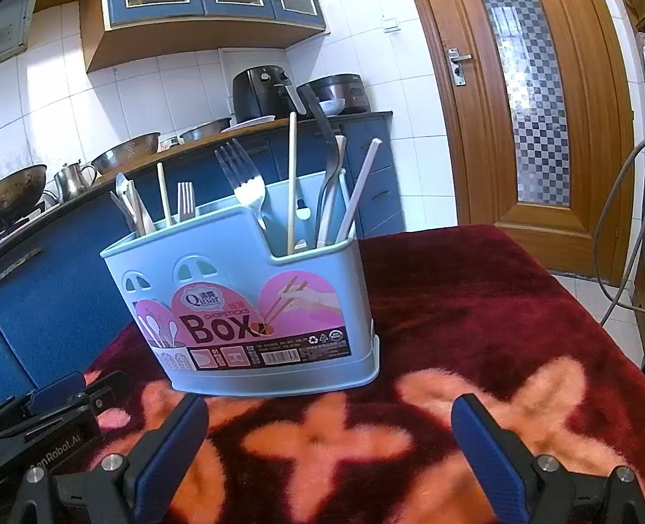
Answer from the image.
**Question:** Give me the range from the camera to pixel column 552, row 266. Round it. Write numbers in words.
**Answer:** Forty-eight inches

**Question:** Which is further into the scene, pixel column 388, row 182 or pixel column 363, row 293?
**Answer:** Pixel column 388, row 182

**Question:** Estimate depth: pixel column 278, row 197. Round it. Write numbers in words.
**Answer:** Nine inches

